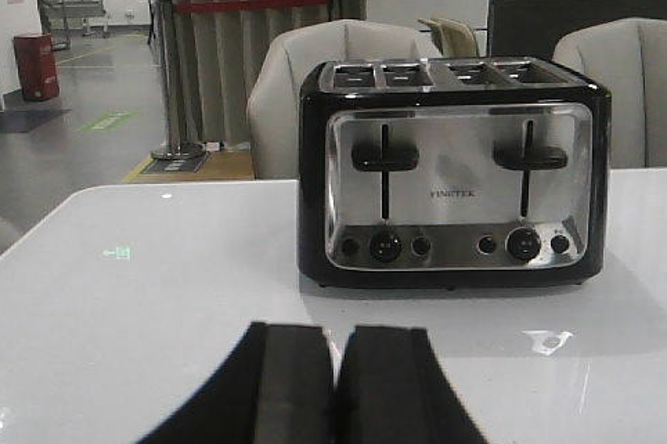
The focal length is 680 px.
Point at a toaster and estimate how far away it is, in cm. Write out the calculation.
Position in the image: (453, 173)
Edge pixels: (299, 172), (606, 172)
Apparent size = 606 - 299 = 307 px
Actual size: about 25.1 cm
Distance = focal length * actual size / apparent size = 680 * 25.1 / 307 = 55.6 cm
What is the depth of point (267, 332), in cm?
11.1
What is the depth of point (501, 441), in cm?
40.7
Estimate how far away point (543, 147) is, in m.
0.55
